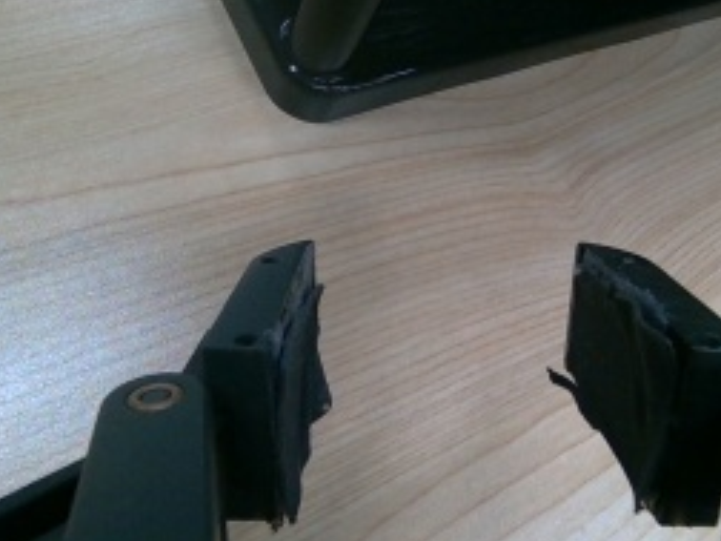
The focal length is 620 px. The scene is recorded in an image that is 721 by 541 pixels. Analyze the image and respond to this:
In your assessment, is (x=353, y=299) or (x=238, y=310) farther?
(x=353, y=299)

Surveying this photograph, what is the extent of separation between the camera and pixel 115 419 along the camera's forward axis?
6.7cm

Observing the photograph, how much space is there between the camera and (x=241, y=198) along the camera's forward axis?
146 mm

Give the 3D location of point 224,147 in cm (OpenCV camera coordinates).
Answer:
(-3.2, -2.9, 14.9)

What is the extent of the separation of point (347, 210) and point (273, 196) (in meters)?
0.019

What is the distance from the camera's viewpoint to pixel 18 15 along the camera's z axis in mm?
144

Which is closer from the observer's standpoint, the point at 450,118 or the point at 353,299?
the point at 353,299

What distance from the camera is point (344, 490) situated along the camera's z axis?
13.2 cm

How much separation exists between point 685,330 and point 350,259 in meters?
0.089

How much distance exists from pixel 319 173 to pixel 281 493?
0.094 meters

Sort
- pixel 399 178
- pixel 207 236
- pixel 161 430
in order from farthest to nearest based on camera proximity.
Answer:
1. pixel 399 178
2. pixel 207 236
3. pixel 161 430

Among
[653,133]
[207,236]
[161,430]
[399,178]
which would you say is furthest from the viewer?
[653,133]

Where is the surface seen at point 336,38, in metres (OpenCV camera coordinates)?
(-0.005, -0.051, 0.138)

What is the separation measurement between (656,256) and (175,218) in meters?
0.137

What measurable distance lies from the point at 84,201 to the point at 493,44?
0.379ft

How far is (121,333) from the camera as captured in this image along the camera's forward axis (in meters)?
0.128

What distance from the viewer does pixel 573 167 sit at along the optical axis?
184 millimetres

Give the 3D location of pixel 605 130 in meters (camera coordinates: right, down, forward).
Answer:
(0.077, -0.044, 0.193)

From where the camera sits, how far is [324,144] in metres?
0.158

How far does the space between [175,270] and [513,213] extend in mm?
91

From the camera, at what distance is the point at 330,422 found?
13.6 cm

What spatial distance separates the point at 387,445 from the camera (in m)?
0.138

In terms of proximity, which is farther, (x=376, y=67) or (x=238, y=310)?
(x=376, y=67)
